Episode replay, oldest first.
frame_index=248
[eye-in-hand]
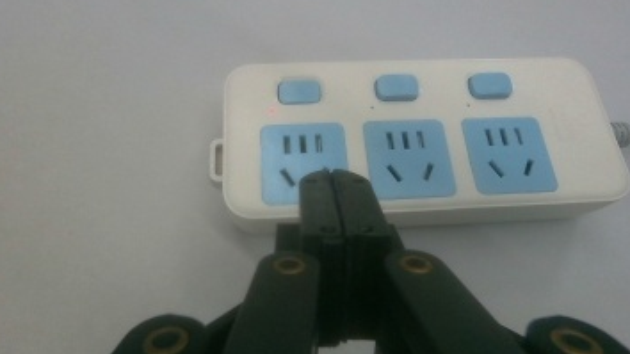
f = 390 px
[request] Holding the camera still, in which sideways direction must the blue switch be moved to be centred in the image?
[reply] Left.
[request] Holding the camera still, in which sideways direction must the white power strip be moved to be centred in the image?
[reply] Left.
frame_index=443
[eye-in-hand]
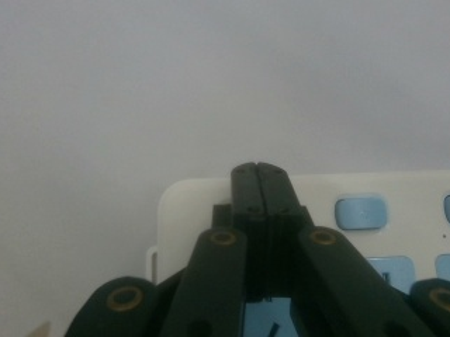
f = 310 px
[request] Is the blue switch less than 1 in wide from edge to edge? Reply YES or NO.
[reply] YES.
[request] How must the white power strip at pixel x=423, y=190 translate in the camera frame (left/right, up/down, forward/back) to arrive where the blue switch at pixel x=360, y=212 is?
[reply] Left 1.0 in / down 0.3 in / back 0.2 in.
